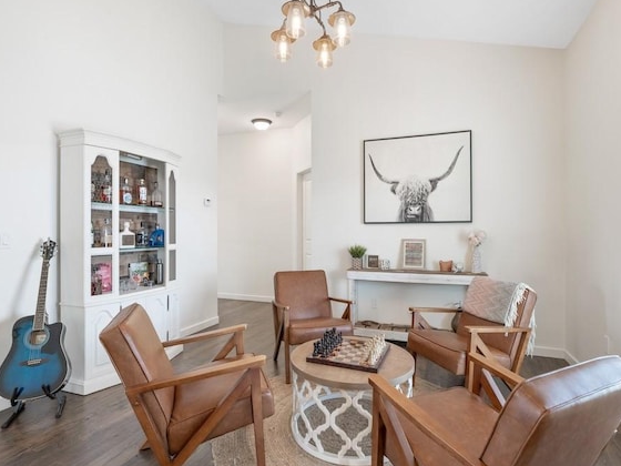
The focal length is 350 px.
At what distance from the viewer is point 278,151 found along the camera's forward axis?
6.05 m

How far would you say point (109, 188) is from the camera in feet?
9.70

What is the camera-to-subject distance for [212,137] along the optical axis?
467 cm

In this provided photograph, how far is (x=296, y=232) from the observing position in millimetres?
5928

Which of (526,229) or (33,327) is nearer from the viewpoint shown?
(33,327)

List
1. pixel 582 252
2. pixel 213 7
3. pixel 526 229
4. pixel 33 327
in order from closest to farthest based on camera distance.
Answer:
pixel 33 327 < pixel 582 252 < pixel 526 229 < pixel 213 7

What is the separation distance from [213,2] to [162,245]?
9.91 ft

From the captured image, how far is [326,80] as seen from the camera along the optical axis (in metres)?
4.33

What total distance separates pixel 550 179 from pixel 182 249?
13.2 feet

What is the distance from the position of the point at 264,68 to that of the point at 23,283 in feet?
11.6

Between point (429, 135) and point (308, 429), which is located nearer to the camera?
point (308, 429)

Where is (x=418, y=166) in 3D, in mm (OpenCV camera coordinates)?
(1223, -743, 3908)

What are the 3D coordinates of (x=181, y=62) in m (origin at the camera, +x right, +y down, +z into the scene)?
(-1.49, -1.97, 4.12)

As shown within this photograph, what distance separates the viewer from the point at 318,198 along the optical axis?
439cm

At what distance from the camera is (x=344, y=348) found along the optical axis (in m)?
2.30

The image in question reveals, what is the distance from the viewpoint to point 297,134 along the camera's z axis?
19.1 ft

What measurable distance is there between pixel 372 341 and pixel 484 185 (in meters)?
2.30

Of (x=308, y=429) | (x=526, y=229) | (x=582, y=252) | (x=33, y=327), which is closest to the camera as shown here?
(x=308, y=429)

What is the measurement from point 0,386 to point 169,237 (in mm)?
1706

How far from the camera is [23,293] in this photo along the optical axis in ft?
8.59

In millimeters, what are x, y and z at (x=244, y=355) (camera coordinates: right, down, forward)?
(-407, 760, 2176)

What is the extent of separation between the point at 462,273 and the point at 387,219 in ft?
3.36

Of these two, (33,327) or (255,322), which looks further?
(255,322)
